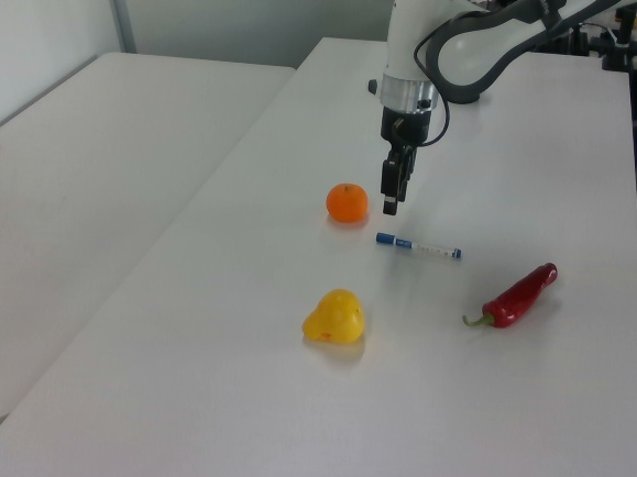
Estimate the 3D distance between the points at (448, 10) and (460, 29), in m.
0.102
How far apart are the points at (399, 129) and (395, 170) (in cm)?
6.4
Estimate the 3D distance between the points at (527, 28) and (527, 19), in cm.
1.1
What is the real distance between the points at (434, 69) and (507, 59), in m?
0.094
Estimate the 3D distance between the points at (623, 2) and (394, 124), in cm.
34.3
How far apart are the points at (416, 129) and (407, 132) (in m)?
0.014
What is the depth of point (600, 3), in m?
0.809
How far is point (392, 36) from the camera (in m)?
0.981
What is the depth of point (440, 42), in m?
0.875
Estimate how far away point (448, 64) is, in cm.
86.9
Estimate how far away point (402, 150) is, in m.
1.037
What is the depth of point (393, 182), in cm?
103.7
